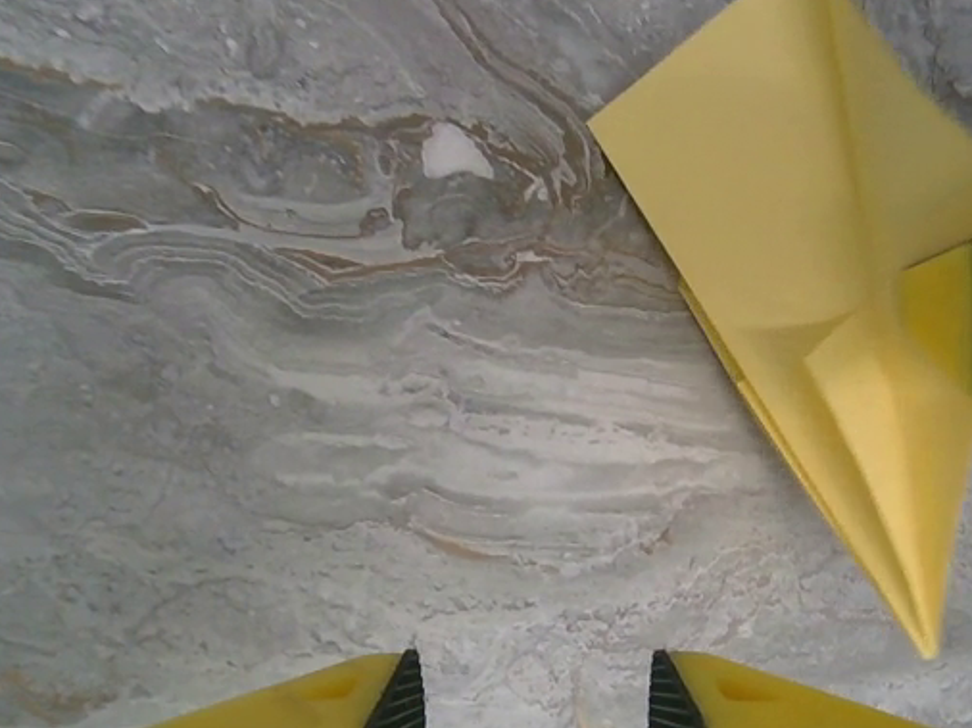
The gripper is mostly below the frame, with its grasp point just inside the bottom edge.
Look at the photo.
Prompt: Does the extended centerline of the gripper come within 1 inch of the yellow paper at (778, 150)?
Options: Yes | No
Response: No

